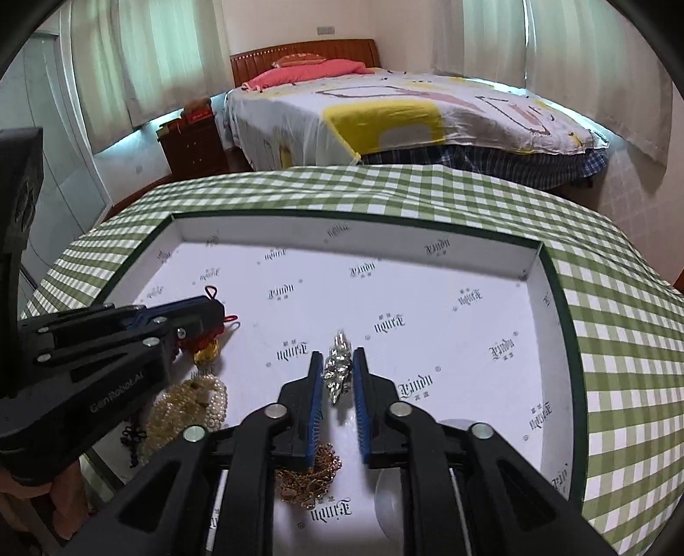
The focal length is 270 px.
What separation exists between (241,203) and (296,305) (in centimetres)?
17.9

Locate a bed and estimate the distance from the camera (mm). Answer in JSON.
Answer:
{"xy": [387, 112], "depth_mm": 367}

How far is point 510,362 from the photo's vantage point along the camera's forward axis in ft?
0.420

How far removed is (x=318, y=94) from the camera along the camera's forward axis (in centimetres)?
50.8

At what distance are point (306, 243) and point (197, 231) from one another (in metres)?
0.120

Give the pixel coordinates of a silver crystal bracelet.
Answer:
(339, 371)

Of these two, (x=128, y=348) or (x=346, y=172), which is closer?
(x=128, y=348)

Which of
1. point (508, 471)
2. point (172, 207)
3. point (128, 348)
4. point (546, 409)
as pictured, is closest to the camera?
point (508, 471)

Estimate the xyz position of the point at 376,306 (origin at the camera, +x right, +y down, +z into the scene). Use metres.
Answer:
(0.022, 0.018, 0.167)

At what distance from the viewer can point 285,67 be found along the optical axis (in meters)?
1.511

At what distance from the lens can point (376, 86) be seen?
1.961 ft

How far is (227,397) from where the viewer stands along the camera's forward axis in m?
0.130

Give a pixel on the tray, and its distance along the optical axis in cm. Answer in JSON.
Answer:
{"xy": [345, 220], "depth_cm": 18.7}

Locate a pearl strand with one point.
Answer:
(192, 404)

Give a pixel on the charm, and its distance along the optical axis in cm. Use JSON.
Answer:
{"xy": [207, 350], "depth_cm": 14.5}

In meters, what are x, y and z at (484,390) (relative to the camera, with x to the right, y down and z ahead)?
(0.077, 0.059, 0.120)

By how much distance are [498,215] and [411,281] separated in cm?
17.7

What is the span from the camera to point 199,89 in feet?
5.007

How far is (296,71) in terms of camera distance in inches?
58.42

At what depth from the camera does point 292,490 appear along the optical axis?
9.1cm

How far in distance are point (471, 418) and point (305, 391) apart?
0.291 ft

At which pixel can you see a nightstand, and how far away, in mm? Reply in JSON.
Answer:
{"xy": [192, 139], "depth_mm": 1569}
